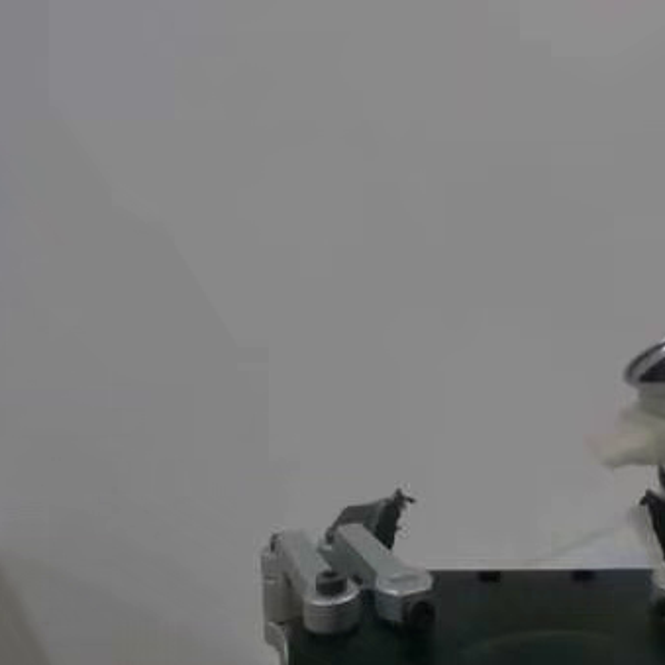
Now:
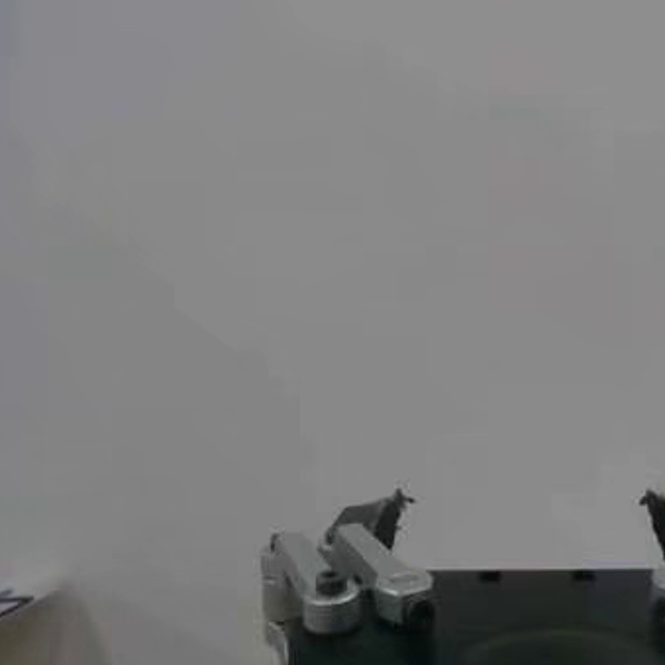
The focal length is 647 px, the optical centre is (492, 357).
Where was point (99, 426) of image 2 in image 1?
[10, 384]
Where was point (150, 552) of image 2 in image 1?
[72, 513]
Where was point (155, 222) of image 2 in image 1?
[64, 164]
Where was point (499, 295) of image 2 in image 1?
[435, 245]
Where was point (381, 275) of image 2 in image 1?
[312, 223]
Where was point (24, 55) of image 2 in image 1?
out of view
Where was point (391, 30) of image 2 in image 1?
out of view
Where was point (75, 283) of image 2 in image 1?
out of view
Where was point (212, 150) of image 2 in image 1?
[124, 85]
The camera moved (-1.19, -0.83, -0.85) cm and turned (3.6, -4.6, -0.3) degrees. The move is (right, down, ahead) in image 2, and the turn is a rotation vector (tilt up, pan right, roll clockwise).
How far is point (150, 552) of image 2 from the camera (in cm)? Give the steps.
Match in image 1: (72, 513)
Lens distortion: small
Without the rotation = (72, 513) rotated by (-3.6, 4.6, 0.3) degrees = (135, 546)
Disparity in x = 135 − 150 = -15 px
Pixels from centre = 135 − 492 = -357 px
Depth = (focal length × move right − pixels from centre × move ahead) ÷ disparity = (647 × (-1.19) − (-357) × (-0.85)) ÷ (-15) = (-769.93 − 303.45) ÷ (-15) = -1073.38 ÷ (-15) = 71.6 cm
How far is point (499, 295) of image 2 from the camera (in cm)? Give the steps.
Match in image 1: (435, 245)
Lens distortion: small
Without the rotation = (435, 245) rotated by (-3.6, 4.6, 0.3) degrees = (488, 287)
Disparity in x = 488 − 499 = -11 px
Pixels from centre = 488 − 492 = -4 px
Depth = (focal length × move right − pixels from centre × move ahead) ÷ disparity = (647 × (-1.19) − (-4) × (-0.85)) ÷ (-11) = (-769.93 − 3.4) ÷ (-11) = -773.33 ÷ (-11) = 70.3 cm
